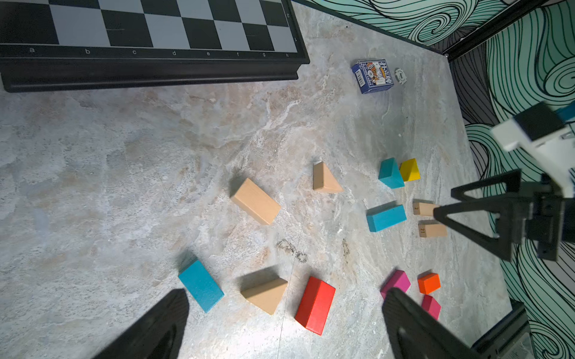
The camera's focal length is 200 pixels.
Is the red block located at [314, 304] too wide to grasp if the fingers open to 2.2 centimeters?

yes

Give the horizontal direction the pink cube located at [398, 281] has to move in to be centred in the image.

left

